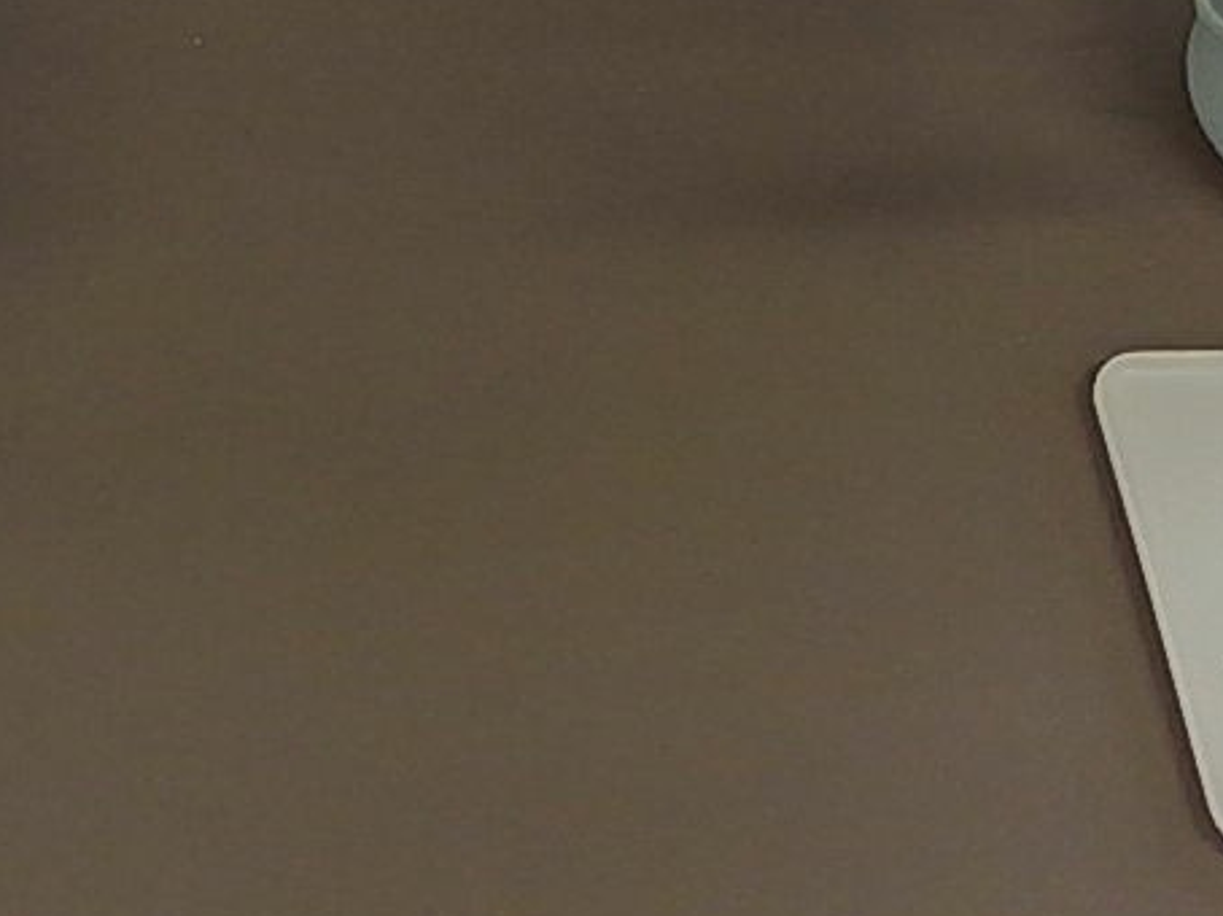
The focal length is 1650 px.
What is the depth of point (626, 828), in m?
0.864
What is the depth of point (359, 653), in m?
0.917
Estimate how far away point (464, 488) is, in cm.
97.6
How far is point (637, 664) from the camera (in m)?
0.916
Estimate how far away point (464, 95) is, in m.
1.153
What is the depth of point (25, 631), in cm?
92.0
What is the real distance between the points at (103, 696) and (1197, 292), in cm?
72.0
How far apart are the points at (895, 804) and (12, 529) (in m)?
0.512
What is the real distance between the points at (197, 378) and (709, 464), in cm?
31.5
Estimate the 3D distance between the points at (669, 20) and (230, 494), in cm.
48.3
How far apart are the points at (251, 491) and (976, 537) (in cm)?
42.5
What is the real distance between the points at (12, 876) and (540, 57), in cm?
63.1
